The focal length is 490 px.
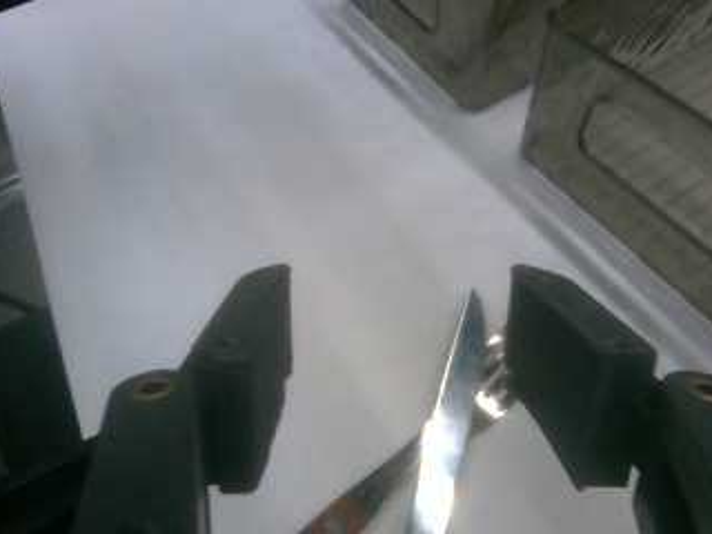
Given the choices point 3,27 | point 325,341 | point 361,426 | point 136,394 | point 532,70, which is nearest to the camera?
point 136,394

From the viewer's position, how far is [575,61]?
187mm

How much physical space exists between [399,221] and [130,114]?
0.618ft

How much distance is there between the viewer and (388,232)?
23.7 centimetres

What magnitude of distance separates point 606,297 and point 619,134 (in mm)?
97

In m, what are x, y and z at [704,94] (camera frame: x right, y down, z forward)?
(0.187, -0.093, 0.259)

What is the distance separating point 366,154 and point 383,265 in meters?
0.071

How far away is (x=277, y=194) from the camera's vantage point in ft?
0.841

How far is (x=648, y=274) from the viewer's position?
8.34 inches

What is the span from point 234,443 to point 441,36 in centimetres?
24.3

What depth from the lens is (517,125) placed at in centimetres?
26.4

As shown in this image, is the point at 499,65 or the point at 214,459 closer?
the point at 214,459

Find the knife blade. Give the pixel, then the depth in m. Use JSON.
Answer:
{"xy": [446, 410], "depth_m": 0.191}

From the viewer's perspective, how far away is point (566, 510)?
17.0 centimetres

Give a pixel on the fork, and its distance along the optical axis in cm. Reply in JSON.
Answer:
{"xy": [490, 386], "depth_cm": 19.4}

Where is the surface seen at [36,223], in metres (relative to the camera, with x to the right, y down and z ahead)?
(-0.175, -0.024, 0.263)

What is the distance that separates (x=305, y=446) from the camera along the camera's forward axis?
0.623 feet

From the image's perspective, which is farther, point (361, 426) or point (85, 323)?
point (85, 323)

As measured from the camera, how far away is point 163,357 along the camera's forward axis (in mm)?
215
